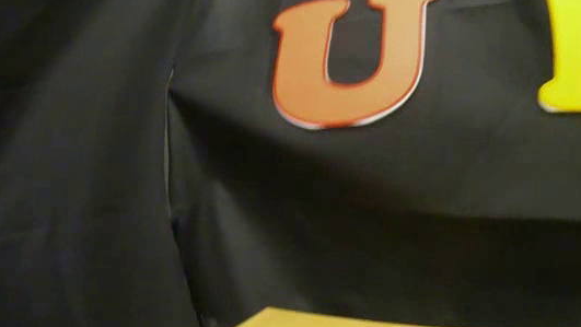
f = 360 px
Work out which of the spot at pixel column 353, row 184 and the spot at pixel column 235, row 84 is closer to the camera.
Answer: spot at pixel column 353, row 184
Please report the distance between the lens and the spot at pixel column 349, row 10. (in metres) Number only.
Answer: 0.585
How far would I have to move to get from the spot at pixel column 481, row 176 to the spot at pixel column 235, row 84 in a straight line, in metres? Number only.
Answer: 0.502
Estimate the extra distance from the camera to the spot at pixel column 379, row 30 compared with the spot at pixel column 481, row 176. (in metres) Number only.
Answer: 0.118
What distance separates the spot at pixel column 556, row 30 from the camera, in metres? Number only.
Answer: 0.355
